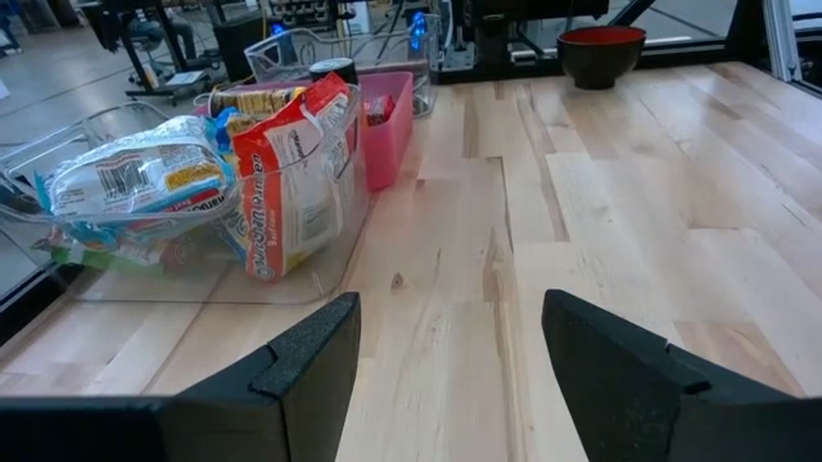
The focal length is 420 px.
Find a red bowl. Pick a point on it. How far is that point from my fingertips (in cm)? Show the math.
Where the fingertips would meet: at (453, 307), depth ≈ 11.0 cm
Red bowl: at (597, 50), depth ≈ 54.2 cm
Ahead = object depth - fingertip depth = 54.2 - 11.0 = 43.2 cm
Right of the fingertips ≈ 23.1 cm
Down from the fingertips ≈ -26.1 cm
Straight-line distance = sqrt(ahead^2 + right^2 + down^2) = sqrt(43.2^2 + 23.1^2 + (-26.1)^2) = 55.5 cm
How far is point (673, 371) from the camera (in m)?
0.064
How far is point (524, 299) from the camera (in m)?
0.273
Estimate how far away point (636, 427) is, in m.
0.069
